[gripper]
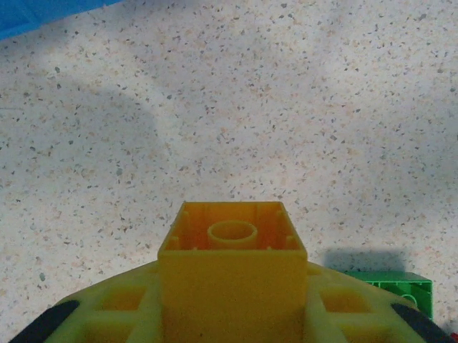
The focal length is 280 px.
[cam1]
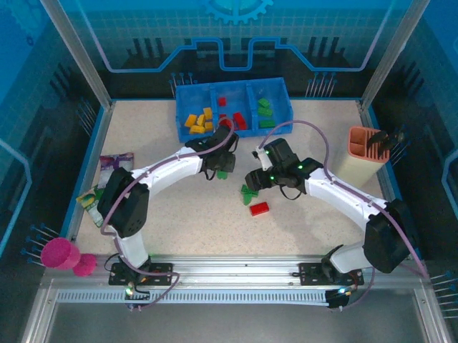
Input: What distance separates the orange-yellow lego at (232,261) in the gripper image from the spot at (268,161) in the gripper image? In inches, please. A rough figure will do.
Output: About 6 in
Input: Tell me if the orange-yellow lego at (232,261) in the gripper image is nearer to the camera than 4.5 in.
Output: Yes
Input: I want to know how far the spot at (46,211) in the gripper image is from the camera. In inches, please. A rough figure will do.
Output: About 7 in
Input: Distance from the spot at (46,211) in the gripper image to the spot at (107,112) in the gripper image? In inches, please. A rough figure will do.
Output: About 3 in
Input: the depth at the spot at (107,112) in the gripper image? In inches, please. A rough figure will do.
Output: About 8 in
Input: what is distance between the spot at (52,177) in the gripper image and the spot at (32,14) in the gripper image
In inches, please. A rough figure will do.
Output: About 4 in
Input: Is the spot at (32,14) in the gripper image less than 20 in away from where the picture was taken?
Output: Yes
